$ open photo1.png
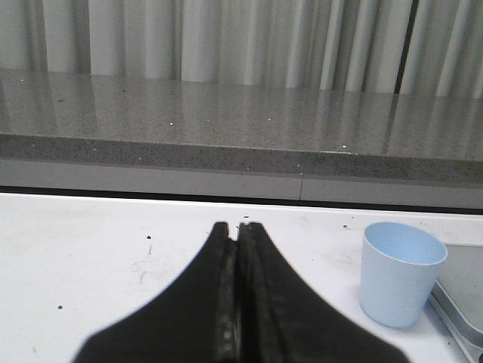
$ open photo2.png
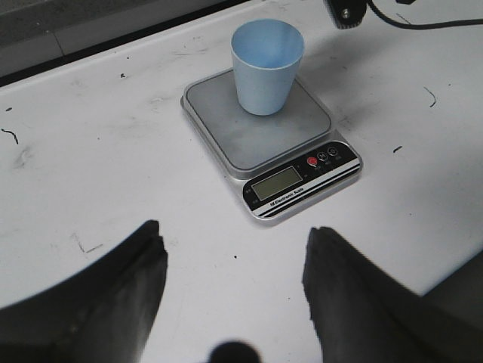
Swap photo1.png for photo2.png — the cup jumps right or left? left
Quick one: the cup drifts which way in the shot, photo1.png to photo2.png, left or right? left
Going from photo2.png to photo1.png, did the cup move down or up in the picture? down
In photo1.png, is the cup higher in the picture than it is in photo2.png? no
